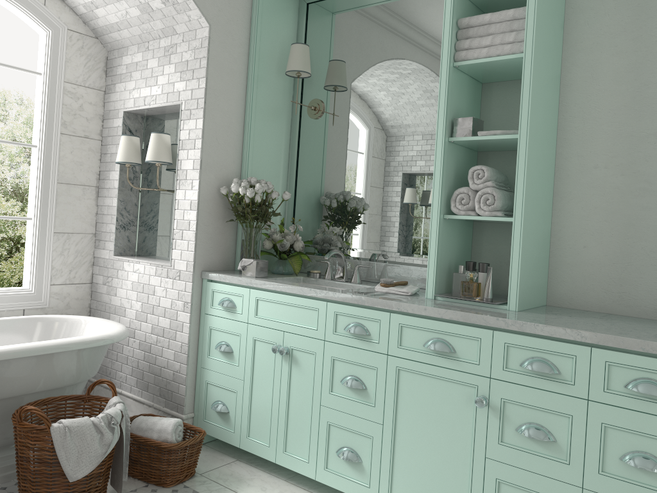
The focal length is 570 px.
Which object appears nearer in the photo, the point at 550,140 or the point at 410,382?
the point at 410,382

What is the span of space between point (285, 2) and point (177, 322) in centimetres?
241

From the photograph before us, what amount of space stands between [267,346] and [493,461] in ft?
4.67

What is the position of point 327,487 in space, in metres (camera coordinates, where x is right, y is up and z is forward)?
(-0.01, -1.52, 3.25)

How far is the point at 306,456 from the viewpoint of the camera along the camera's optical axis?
3146 mm

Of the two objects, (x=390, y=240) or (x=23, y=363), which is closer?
(x=23, y=363)

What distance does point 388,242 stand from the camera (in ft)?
12.2

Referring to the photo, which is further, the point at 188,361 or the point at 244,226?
the point at 244,226

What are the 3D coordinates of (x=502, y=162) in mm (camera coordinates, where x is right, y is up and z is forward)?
(1002, 344, 3271)

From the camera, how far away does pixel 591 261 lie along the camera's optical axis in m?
2.96

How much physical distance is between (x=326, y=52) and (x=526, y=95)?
5.83ft

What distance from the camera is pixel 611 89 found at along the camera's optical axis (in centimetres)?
293

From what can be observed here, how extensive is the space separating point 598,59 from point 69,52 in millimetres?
3573

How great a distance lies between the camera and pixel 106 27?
421 cm

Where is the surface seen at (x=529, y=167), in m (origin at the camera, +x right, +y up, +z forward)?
(0.98, 0.27, 2.77)

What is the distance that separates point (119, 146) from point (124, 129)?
0.24 m

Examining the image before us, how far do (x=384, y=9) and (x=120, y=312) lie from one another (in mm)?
2855

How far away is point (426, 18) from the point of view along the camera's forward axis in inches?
142

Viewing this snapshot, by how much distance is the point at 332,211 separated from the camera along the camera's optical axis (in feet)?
13.2

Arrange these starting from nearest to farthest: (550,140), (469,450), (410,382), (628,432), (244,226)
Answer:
(628,432), (469,450), (410,382), (550,140), (244,226)

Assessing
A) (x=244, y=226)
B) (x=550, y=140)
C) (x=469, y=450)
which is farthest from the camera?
(x=244, y=226)

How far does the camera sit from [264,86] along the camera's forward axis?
4038mm

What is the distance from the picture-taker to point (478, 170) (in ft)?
9.68
